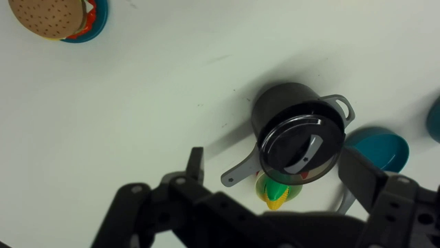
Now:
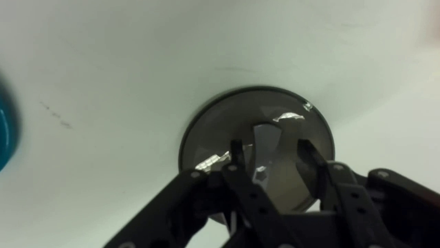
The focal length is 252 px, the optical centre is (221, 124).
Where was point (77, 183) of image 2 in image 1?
[138, 42]
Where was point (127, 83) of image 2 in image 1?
out of view
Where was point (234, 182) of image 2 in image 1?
on the gripper
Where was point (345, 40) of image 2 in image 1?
out of view
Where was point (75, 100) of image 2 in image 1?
out of view
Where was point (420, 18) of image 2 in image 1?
out of view
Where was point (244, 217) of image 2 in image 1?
on the gripper
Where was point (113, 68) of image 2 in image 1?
out of view
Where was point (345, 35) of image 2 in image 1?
out of view
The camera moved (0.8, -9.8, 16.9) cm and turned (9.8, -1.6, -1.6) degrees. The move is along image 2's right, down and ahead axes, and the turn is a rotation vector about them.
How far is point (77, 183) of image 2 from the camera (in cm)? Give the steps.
Same point in image 1: (138, 42)
Lens distortion: small
With the camera's turn undone = (138, 42) rotated by (-9.8, 1.6, 1.6) degrees = (150, 86)
Disparity in y = 86 - 183 = -97 px
Pixels from centre = 86 - 124 = -38 px
Depth = (focal length · move down - pixels from centre · move ahead) / disparity = (252 · (-9.8) - (-38) · 16.9) / (-97) = (-2469.6 - (-642.2)) / (-97) = -1827.4 / (-97) = 18.8 cm
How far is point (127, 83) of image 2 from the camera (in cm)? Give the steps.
Same point in image 1: out of view, so can't triangulate
Estimated depth ≈ 16.6 cm
